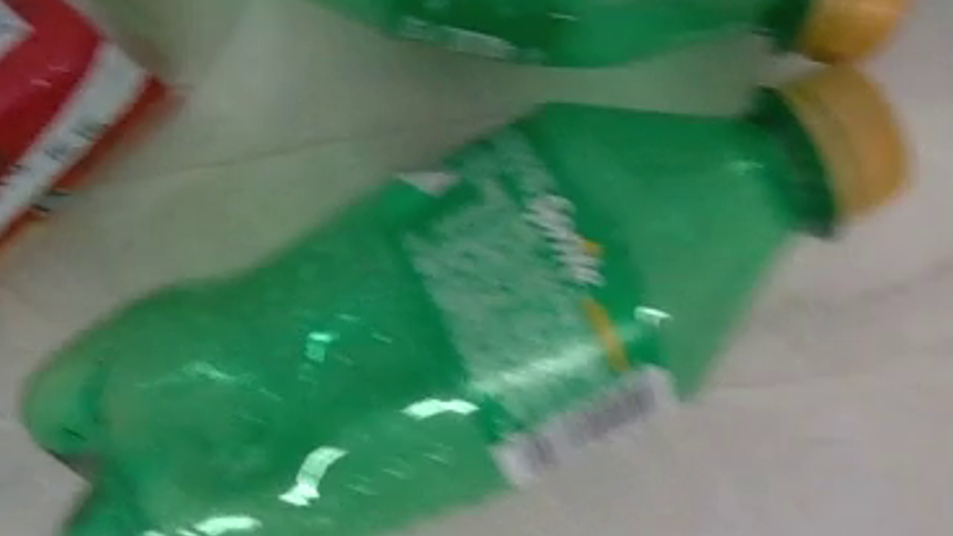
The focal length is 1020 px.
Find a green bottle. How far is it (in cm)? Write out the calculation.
Position in the image: (516, 300)
Opposite edges: (64, 532), (886, 108)
Apparent size = sqrt((886 - 64)^2 + (532 - 108)^2) = 925 px
True size ≈ 15.9 cm
Distance from the camera = focal length * true size / apparent size = 1020 * 15.9 / 925 = 17.5 cm
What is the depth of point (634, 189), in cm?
16.9
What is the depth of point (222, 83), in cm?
21.2
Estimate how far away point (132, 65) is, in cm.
16.2
